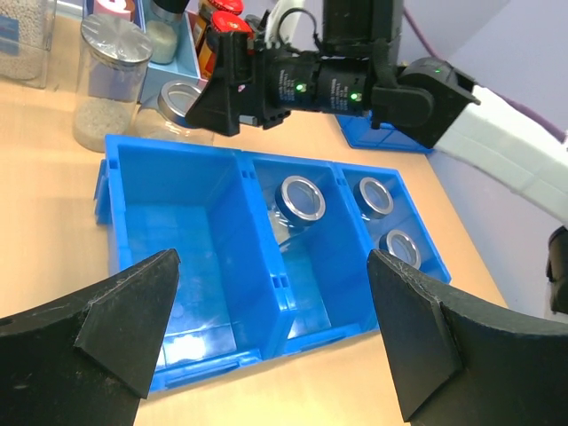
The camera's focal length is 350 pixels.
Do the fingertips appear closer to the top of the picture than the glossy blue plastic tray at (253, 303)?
Yes.
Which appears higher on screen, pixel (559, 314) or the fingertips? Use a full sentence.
The fingertips are higher in the photo.
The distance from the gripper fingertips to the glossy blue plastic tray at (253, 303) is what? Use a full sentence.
Measured from the fingertips, the glossy blue plastic tray at (253, 303) is 24.5 cm away.
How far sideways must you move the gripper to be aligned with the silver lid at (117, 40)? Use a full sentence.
Relative to the jaws, the side-to-side position of the silver lid at (117, 40) is 16.6 cm left.
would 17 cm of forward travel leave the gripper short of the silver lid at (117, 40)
yes
